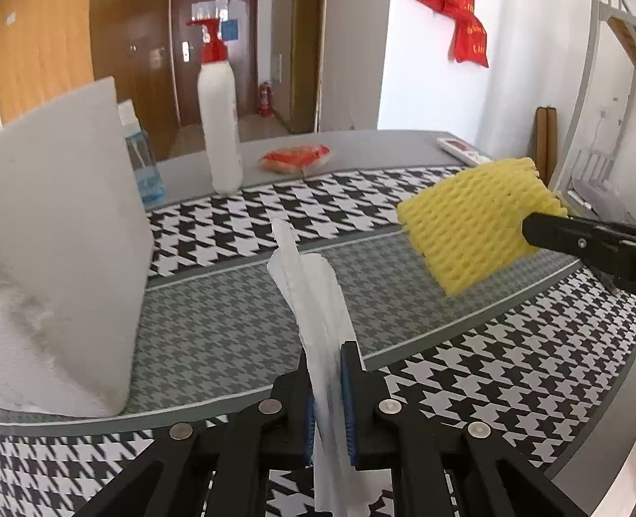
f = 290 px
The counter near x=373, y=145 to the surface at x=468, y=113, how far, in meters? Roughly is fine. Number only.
1.37
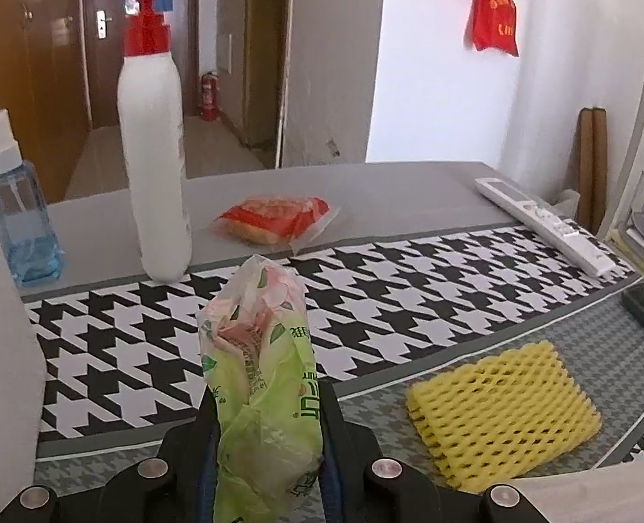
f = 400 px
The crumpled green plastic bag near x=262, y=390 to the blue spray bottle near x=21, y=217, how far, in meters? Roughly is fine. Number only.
0.23
